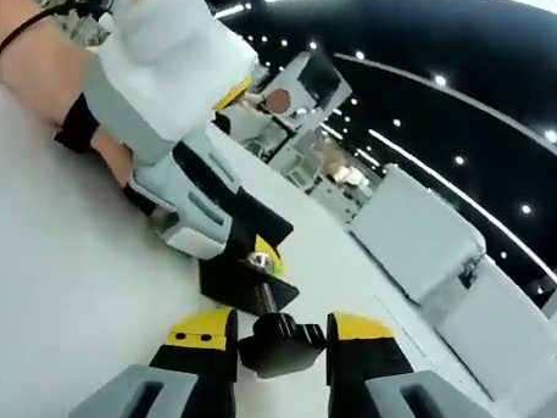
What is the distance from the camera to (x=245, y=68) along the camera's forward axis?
10.7 cm

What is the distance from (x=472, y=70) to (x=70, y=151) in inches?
130.79

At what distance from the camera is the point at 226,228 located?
0.482ft

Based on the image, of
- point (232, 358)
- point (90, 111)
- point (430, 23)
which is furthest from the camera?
point (430, 23)

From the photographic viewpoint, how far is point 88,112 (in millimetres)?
99

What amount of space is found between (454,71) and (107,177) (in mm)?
3469

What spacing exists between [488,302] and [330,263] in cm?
48.1

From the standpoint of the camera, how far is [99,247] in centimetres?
10.4

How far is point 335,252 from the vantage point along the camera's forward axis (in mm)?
472

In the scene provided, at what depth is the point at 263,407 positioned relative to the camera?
0.326 ft

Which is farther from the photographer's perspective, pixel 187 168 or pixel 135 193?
pixel 187 168

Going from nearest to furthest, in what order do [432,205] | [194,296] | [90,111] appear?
[90,111] < [194,296] < [432,205]

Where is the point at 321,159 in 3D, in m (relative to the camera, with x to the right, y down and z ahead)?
(0.527, -0.615, 3.104)

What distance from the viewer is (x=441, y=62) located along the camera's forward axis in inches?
90.44

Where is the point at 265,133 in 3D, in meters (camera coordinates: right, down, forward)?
(-0.129, -0.717, 2.370)

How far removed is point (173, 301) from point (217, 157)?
0.340ft

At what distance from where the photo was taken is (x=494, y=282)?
1.514ft

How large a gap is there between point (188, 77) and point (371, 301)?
1.300 ft

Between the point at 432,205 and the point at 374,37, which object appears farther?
the point at 374,37

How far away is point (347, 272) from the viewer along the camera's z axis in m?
0.424

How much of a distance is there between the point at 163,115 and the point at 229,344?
9.2cm

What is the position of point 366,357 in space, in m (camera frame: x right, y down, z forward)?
(0.027, 0.048, 0.068)

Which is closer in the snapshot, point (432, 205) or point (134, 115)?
point (134, 115)
